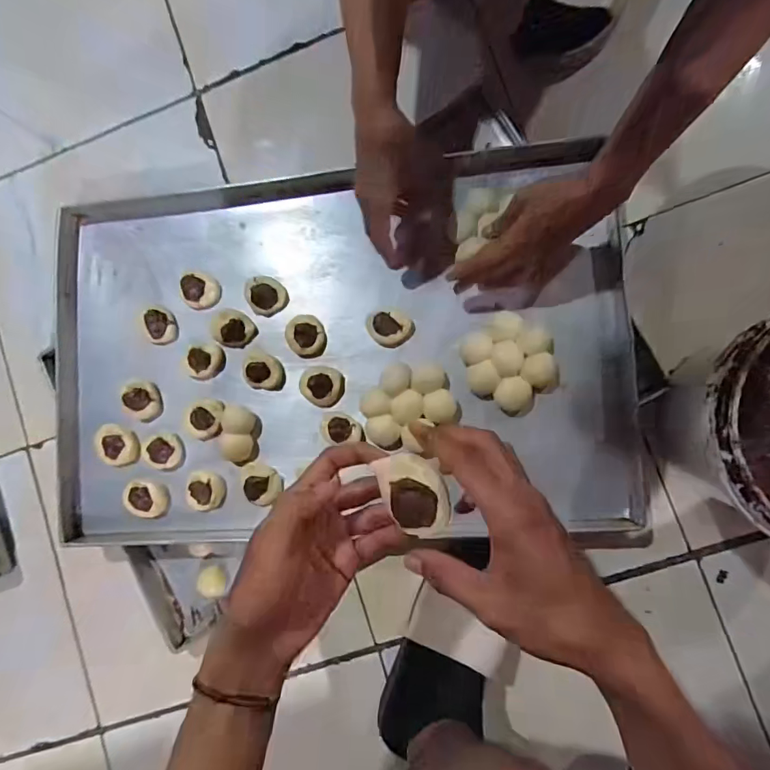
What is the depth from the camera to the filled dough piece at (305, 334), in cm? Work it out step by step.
Edge pixels: (305, 315), (305, 358)
Physical size across the line of sight: about 5.5 cm
Apparent size = 358 - 315 = 43 px
Focal length: about 450 px
Depth = focal length * physical size / apparent size = 450 * 5.5 / 43 = 57.6 cm
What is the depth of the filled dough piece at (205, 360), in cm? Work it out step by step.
Edge pixels: (185, 362), (225, 362)
Physical size across the line of sight: about 5.1 cm
Apparent size = 225 - 185 = 40 px
Depth = focal length * physical size / apparent size = 450 * 5.1 / 40 = 57.4 cm
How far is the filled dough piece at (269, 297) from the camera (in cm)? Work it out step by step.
Edge pixels: (245, 296), (289, 296)
Physical size across the line of sight: about 5.6 cm
Apparent size = 289 - 245 = 44 px
Depth = focal length * physical size / apparent size = 450 * 5.6 / 44 = 57.3 cm
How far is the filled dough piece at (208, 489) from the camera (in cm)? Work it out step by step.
Edge pixels: (185, 491), (226, 491)
Physical size across the line of sight: about 5.1 cm
Apparent size = 226 - 185 = 41 px
Depth = focal length * physical size / apparent size = 450 * 5.1 / 41 = 56.0 cm
